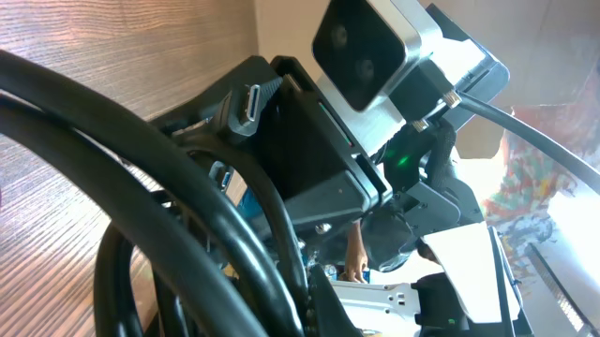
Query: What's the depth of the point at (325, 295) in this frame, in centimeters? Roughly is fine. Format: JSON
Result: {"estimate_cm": 7}
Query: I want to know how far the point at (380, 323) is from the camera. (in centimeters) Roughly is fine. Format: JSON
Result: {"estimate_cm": 40}
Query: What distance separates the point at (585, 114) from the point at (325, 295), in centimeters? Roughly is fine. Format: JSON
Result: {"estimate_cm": 294}
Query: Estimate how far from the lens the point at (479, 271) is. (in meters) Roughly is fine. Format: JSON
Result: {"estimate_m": 0.31}
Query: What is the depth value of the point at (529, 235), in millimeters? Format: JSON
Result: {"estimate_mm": 2740}
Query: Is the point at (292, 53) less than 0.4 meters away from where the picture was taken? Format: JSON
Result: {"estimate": false}
